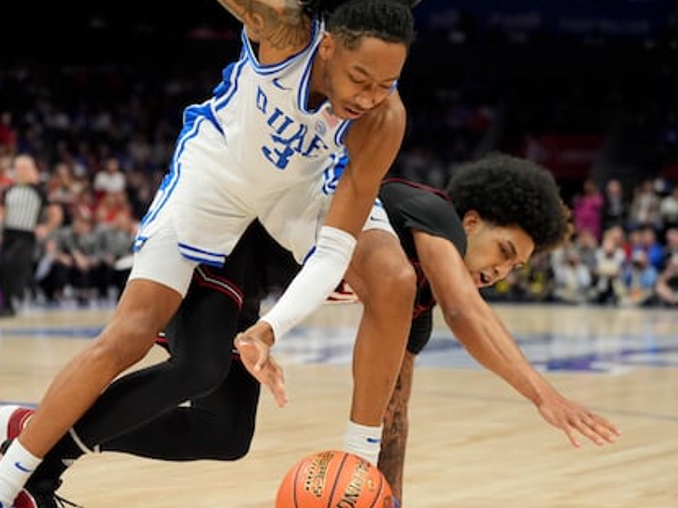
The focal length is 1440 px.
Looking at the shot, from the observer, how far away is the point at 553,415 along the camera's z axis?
3456mm

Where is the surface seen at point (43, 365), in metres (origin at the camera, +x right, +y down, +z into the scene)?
(-1.90, 0.71, 9.19)

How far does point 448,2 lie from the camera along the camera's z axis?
1144 inches

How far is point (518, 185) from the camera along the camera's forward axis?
399 centimetres

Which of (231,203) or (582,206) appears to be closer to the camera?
(231,203)

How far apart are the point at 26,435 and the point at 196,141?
0.94 m

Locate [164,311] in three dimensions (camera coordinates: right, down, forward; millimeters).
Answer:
(-465, 152, 3816)

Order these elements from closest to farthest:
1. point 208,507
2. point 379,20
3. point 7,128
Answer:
1. point 379,20
2. point 208,507
3. point 7,128

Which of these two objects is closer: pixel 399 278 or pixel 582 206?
pixel 399 278

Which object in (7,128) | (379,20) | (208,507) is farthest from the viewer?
(7,128)

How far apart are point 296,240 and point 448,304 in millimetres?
472

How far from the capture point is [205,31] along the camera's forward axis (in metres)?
28.9

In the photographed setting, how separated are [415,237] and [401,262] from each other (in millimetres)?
153

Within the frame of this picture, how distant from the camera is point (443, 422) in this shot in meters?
6.87

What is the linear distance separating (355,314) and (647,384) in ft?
27.4

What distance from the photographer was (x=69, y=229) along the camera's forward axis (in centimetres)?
1942

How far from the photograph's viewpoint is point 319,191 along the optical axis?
3.91 meters

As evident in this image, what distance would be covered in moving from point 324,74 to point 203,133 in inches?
21.6

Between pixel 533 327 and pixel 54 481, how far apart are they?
11.2 metres

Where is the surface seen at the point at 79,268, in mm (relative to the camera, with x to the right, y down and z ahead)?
(-3517, 199, 19384)

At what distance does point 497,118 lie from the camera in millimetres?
29225

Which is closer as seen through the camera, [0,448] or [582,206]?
[0,448]

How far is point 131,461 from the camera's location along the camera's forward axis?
5.44 m
